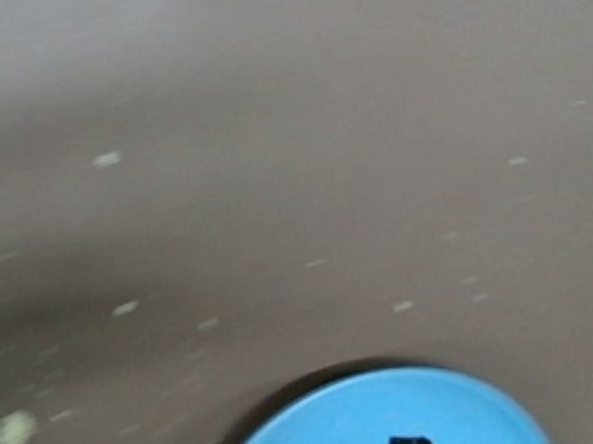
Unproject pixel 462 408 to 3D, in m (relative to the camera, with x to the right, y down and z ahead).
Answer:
(0.080, 0.091, 0.434)

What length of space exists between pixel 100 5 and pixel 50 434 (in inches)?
7.70

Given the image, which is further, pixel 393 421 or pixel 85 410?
pixel 393 421

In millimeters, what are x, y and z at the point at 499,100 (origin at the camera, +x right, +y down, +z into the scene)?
(98, -60, 419)

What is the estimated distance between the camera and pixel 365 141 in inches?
15.79

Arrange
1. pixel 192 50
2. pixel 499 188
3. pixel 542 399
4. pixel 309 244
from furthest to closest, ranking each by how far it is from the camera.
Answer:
pixel 542 399 > pixel 499 188 > pixel 309 244 > pixel 192 50

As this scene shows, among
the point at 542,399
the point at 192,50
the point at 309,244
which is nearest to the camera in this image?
the point at 192,50

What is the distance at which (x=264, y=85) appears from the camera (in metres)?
0.379

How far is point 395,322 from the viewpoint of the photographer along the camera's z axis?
0.426 metres

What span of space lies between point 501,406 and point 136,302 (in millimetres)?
185

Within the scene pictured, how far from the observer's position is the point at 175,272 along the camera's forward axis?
0.385 m

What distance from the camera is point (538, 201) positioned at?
0.438m

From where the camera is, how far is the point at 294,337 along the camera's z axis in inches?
16.15

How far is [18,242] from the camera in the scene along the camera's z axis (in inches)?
14.11

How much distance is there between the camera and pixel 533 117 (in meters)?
0.428

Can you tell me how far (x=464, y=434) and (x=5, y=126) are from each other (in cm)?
27.2

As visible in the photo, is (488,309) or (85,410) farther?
(488,309)

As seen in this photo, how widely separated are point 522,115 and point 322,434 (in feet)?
0.606

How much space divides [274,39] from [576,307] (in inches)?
8.48

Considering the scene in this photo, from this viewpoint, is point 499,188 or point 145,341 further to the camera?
point 499,188

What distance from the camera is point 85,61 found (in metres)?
0.351

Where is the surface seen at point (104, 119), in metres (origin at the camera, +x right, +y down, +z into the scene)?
(-0.085, -0.045, 0.359)

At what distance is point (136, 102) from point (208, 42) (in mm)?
42
